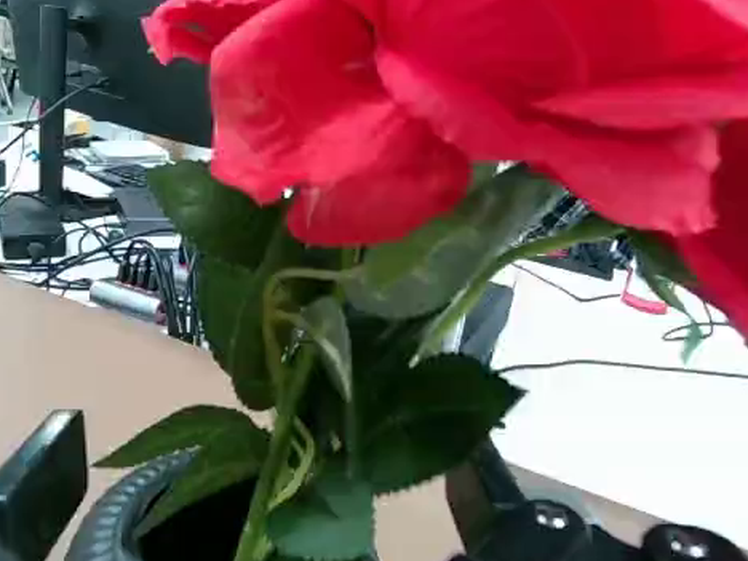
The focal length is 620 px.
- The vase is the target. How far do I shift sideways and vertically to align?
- left: 2.7 centimetres, then down: 5.2 centimetres
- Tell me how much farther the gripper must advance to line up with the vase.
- about 2.0 centimetres
